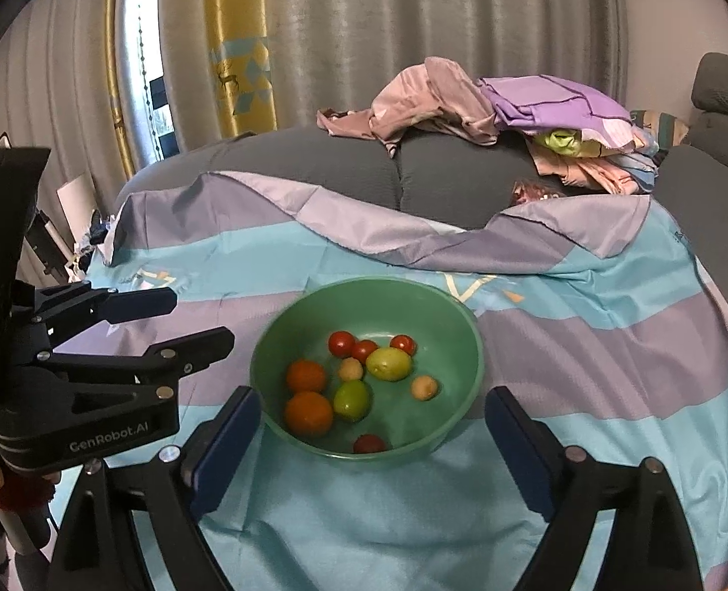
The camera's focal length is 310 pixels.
Give me the depth of the yellow-green fruit at column 387, row 364. [centimetres] 30.4
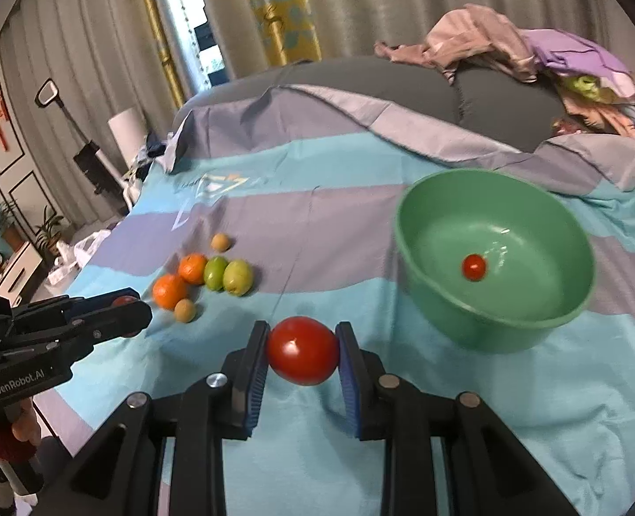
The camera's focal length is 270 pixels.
Give me the depth of point column 222, row 332. [centimetres] 26.6
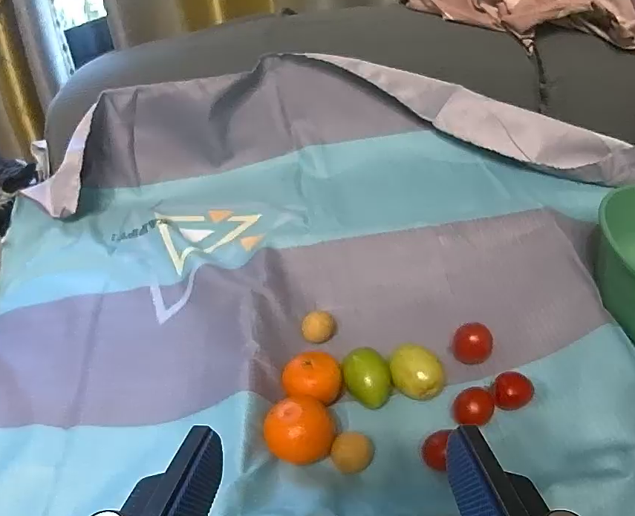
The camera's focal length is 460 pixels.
Give me the depth of point column 464, row 393. [centimetres] 28.7
